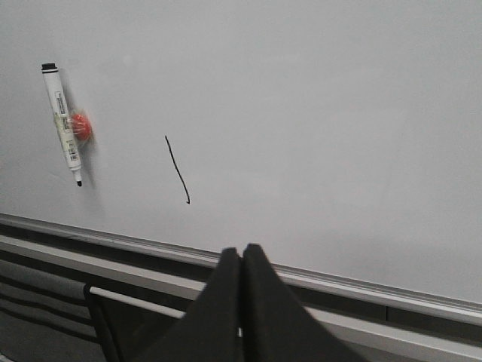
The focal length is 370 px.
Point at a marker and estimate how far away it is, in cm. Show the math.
Position in the image: (62, 121)
Endpoints: (48, 63), (79, 185)
Apparent span = √((79 − 48)² + (185 − 63)²) = 126 px
Actual span ≈ 13.5 cm
Depth = focal length × actual span ÷ apparent span = 370 × 13.5 ÷ 126 = 39.6 cm
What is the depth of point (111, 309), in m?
0.59
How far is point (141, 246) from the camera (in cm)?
45.9
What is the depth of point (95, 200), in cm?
46.7
